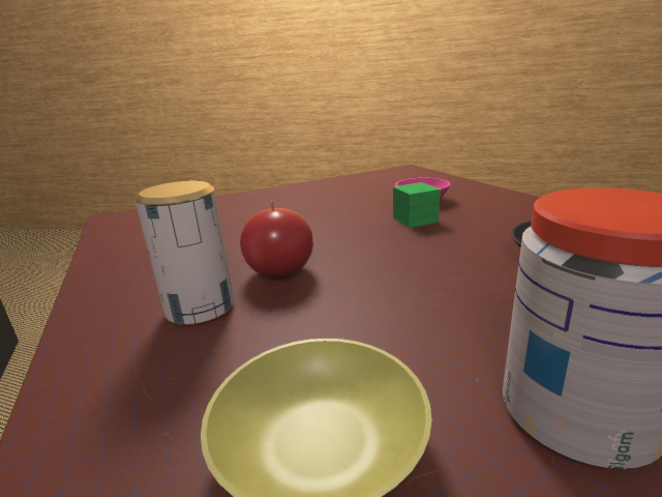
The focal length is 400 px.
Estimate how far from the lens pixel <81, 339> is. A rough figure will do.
around 360 millimeters
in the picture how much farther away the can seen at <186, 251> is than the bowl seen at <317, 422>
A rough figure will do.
around 89 millimeters
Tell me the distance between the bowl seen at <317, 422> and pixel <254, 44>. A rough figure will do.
around 2687 millimeters
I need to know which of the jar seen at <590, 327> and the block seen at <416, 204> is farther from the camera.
the block
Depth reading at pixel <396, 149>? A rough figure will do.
around 2590 millimeters
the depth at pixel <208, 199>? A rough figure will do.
around 341 millimeters
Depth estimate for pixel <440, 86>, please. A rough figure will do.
around 2399 millimeters
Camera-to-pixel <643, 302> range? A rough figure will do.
around 171 millimeters
